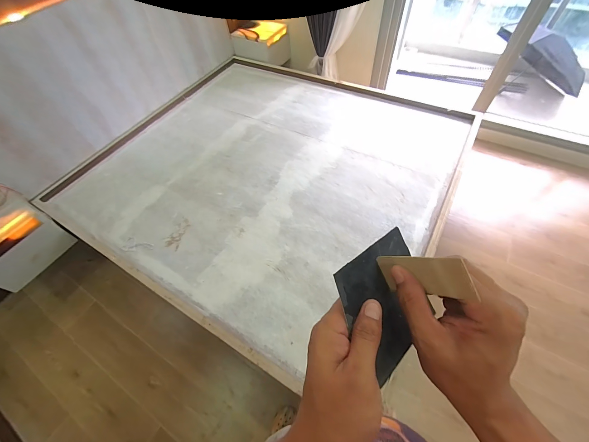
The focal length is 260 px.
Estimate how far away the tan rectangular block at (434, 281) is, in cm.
22.3
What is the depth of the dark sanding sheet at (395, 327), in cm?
26.3
